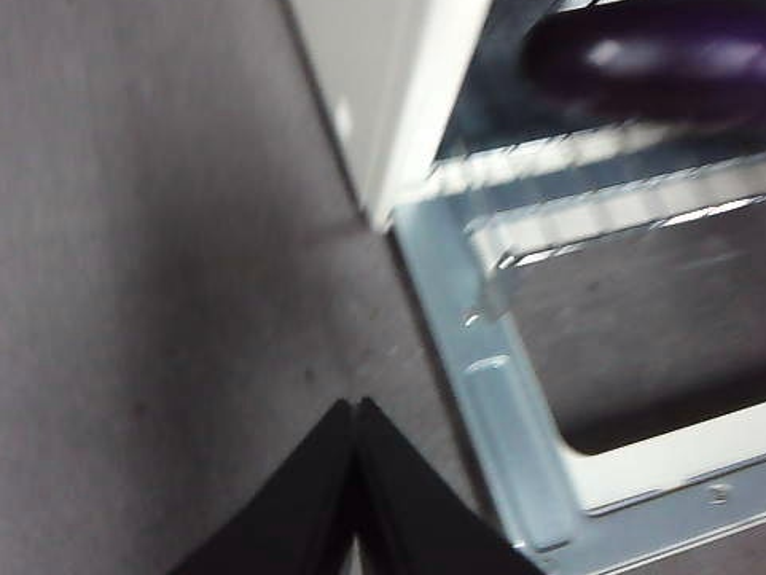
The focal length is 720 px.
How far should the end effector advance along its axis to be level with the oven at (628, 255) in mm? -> Something like 243mm.
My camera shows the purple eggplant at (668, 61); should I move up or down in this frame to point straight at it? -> Head up to aim at the purple eggplant at (668, 61).
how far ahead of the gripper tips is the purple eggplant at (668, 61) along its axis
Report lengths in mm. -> 167mm in the pointing direction.
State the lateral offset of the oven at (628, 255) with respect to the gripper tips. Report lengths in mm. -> 139mm right, more or less.
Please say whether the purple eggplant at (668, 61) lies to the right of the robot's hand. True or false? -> True
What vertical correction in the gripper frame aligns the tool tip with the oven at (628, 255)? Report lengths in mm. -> The up/down move of the end effector in its own frame that lines it up with the oven at (628, 255) is 65mm down.
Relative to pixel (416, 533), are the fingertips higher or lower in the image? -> The fingertips are higher in the image.
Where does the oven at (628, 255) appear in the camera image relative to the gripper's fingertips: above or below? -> The oven at (628, 255) appears above the gripper's fingertips in the camera image.
